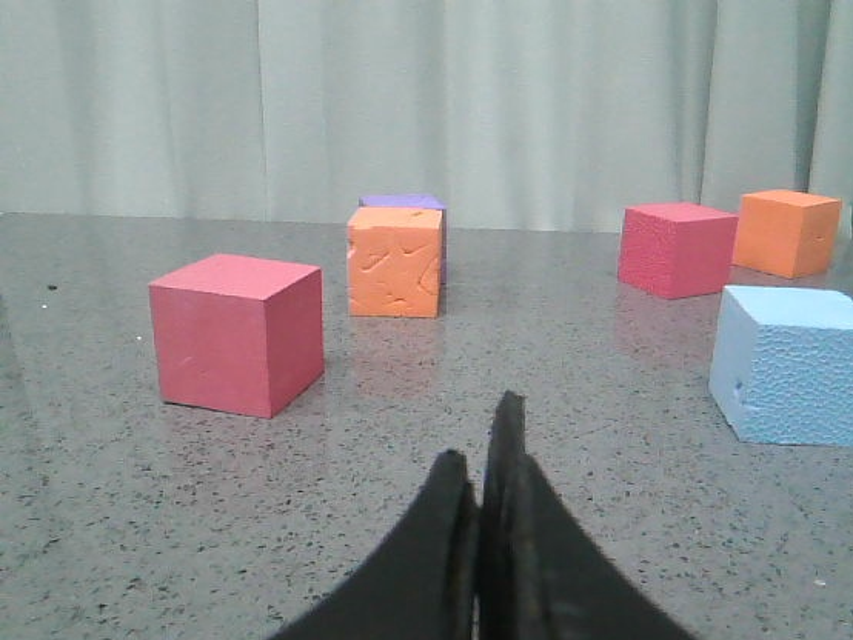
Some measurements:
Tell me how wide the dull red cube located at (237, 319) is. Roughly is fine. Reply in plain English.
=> The width of the dull red cube located at (237, 319) is 8 cm.
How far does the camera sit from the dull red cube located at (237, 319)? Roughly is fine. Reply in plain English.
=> The image puts the dull red cube located at (237, 319) at a depth of 35 cm.
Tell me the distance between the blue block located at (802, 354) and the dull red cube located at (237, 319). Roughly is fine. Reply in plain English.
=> The estimated distance from the dull red cube located at (237, 319) to the blue block located at (802, 354) is 26 cm.
